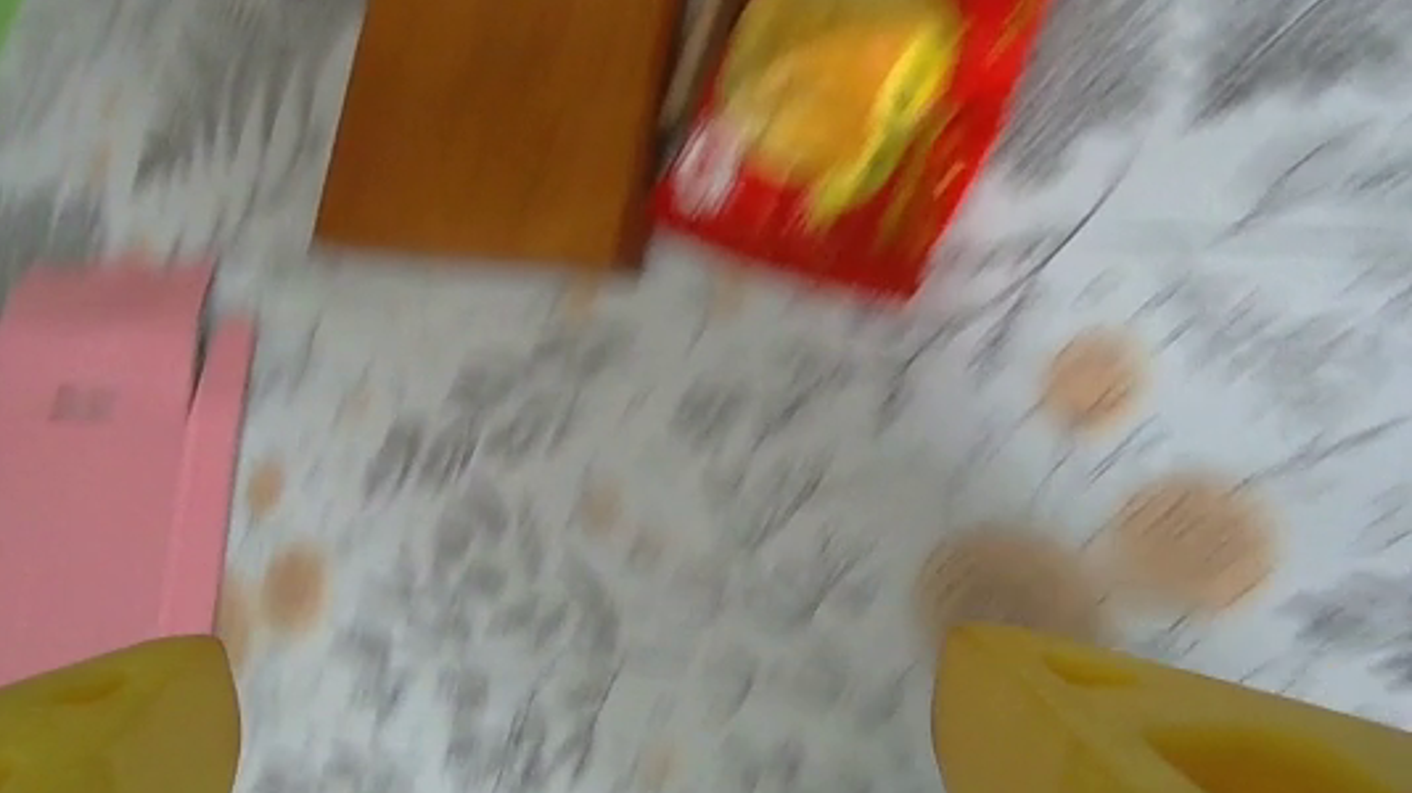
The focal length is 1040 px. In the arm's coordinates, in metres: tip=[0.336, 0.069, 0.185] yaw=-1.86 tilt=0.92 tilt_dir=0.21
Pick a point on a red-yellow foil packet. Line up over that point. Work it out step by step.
Red-yellow foil packet: pixel (834, 154)
Spot straight below the gripper: (988, 649)
Gap right in the image ≈ -0.017 m
Gap up in the image ≈ 0.120 m
Image right, in the arm's axes = (cos(yaw), sin(yaw)) = (cos(-1.86), sin(-1.86)) = (-0.285, -0.958)
Image up, in the arm's axes = (-sin(yaw), cos(yaw)) = (0.958, -0.285)
Move = gap right * image right + gap up * image up = -0.017 * (-0.285, -0.958) + 0.120 * (0.958, -0.285) = (0.120, -0.018) m
New position = tip + move = (0.336, 0.069) + (0.120, -0.018) = (0.456, 0.051) m
Distance to move = sqrt(0.120^2 + (-0.018)^2) = 0.121 m
Already lined up (within 0.02 m)? 0.121 >= 0.02, so no
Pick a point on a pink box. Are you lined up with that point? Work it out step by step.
Pink box: pixel (3, 519)
Spot straight below the gripper: (988, 649)
Gap right in the image ≈ -0.391 m
Gap up in the image ≈ 0.058 m
Image right, in the arm's axes = (cos(yaw), sin(yaw)) = (cos(-1.86), sin(-1.86)) = (-0.285, -0.958)
Image up, in the arm's axes = (-sin(yaw), cos(yaw)) = (0.958, -0.285)
Move = gap right * image right + gap up * image up = -0.391 * (-0.285, -0.958) + 0.058 * (0.958, -0.285) = (0.167, 0.358) m
New position = tip + move = (0.336, 0.069) + (0.167, 0.358) = (0.503, 0.427) m
Distance to move = sqrt(0.167^2 + 0.358^2) = 0.395 m
Lined up (within 0.02 m)? 0.395 >= 0.02, so no
